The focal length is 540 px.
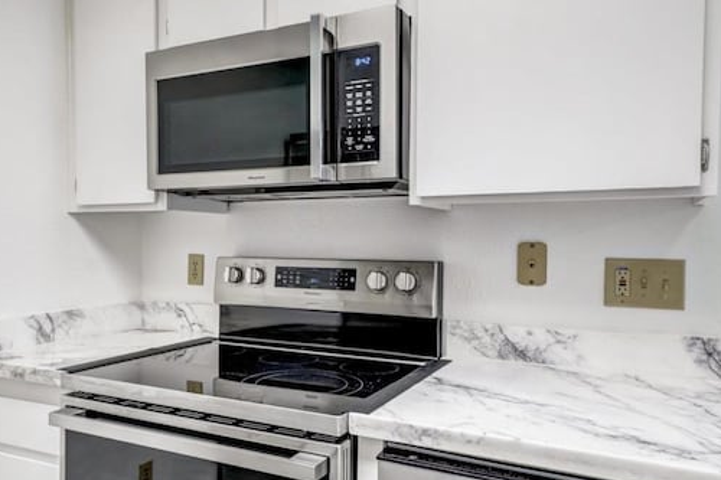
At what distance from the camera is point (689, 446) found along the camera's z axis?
86cm

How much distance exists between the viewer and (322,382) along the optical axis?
4.14 feet

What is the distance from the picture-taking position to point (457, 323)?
4.94 feet

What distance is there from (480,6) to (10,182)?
136 centimetres

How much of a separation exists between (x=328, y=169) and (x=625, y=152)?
24.2 inches

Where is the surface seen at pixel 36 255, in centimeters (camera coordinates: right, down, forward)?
(-98, 5, 161)

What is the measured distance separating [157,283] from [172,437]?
959mm

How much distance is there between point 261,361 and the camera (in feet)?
4.92

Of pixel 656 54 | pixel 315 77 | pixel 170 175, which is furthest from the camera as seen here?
pixel 170 175

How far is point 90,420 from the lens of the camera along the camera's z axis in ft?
3.96

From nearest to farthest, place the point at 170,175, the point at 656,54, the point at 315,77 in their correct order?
the point at 656,54 < the point at 315,77 < the point at 170,175

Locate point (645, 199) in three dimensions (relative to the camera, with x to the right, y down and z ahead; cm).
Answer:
(67, -9, 132)

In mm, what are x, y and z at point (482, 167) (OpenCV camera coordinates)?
(263, -156, 1195)

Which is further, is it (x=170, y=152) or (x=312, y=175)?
(x=170, y=152)

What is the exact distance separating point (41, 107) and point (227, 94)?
67 centimetres

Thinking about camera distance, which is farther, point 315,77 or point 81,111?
point 81,111

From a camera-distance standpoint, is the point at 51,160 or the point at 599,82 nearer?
the point at 599,82

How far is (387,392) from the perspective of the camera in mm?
1117

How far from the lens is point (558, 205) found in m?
1.42

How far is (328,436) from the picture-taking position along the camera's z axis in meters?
0.99

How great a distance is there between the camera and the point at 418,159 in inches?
49.5

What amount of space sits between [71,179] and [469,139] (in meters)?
1.26

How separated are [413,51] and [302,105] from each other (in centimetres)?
29
